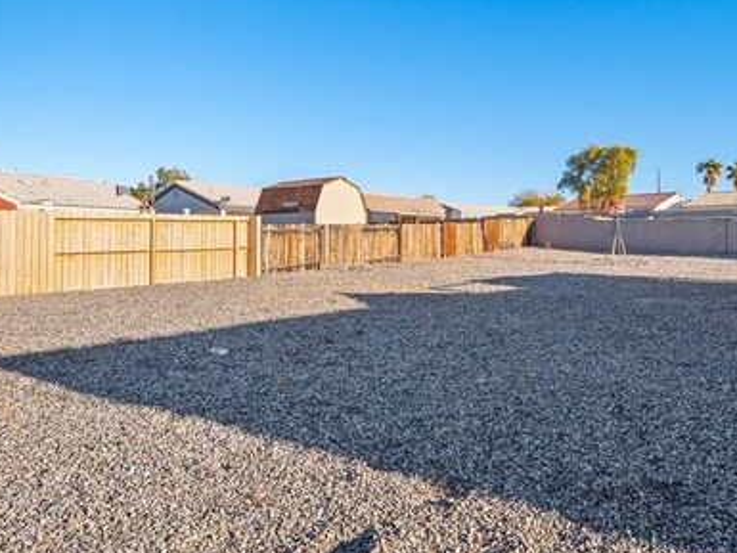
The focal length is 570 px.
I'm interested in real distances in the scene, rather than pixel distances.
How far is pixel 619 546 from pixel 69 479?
9.76ft

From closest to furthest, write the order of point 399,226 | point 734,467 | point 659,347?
point 734,467 < point 659,347 < point 399,226

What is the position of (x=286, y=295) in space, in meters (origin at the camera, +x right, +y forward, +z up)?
(-1.62, 11.89, -0.36)

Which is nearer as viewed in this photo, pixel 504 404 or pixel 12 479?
pixel 12 479

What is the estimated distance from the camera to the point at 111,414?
469cm

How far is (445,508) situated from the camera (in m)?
2.96

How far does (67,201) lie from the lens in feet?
96.5

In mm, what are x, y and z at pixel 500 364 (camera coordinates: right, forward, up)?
(1380, 5816, -900)

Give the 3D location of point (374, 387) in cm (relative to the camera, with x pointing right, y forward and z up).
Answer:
(8, 520, -98)

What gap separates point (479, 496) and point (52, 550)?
78.5 inches

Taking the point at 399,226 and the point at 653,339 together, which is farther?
the point at 399,226

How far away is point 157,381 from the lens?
18.5 feet

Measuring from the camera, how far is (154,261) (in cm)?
1413

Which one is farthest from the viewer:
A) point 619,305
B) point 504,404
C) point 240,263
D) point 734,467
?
point 240,263

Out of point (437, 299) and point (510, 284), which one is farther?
point (510, 284)

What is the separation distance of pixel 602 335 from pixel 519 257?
15.8 metres

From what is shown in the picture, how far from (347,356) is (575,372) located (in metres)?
2.45

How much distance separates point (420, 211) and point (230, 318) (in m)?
38.4

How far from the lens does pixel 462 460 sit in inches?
139

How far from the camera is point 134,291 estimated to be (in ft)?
41.8

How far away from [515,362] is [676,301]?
5.79m

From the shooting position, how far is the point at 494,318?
338 inches

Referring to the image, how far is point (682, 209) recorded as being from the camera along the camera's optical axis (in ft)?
111
